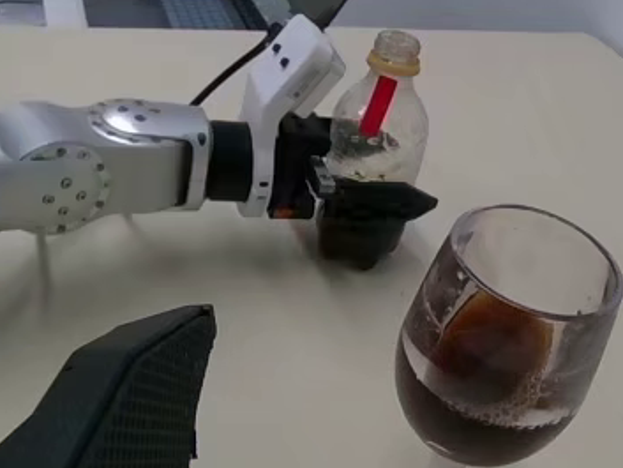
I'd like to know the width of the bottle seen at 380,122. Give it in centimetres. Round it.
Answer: 5 centimeters
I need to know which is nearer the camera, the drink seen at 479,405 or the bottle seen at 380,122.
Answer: the drink
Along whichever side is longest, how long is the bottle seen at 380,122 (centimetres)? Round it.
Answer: 9 centimeters
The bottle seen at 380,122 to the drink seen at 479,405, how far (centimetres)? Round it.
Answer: 23 centimeters
